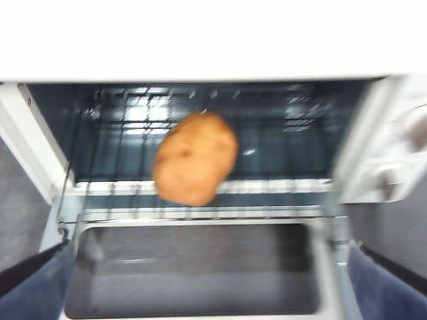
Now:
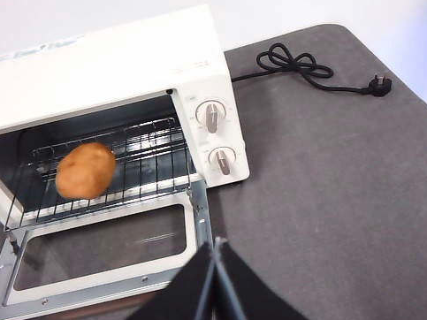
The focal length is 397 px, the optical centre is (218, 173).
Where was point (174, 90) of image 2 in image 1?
[394, 77]
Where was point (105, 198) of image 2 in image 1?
hidden
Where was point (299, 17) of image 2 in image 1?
out of view
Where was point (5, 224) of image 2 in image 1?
[48, 199]
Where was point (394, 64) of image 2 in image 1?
out of view
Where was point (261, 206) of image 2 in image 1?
[406, 242]
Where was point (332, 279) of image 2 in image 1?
out of view
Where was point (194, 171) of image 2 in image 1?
[324, 173]
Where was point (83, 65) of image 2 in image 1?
out of view
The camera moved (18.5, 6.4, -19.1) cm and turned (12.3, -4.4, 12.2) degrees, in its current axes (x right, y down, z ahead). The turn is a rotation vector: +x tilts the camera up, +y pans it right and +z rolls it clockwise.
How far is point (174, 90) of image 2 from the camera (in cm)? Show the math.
In image 1: (394, 77)
Lens distortion: small
Corrected for the turn = (394, 77) rotated by (-12.3, 4.4, -12.2) degrees = (408, 124)
Parallax in x = 408 - 174 = 234 px
Pixels from centre = 408 - 218 = 190 px
Depth = (focal length * move right - pixels from centre * move ahead) / parallax = (397 * 18.5 - 190 * (-19.1)) / 234 = (7344.5 - (-3629)) / 234 = 10973.5 / 234 = 46.9 cm
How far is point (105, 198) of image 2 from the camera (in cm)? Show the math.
In image 1: hidden, so can't triangulate
Estimated depth ≈ 57.5 cm
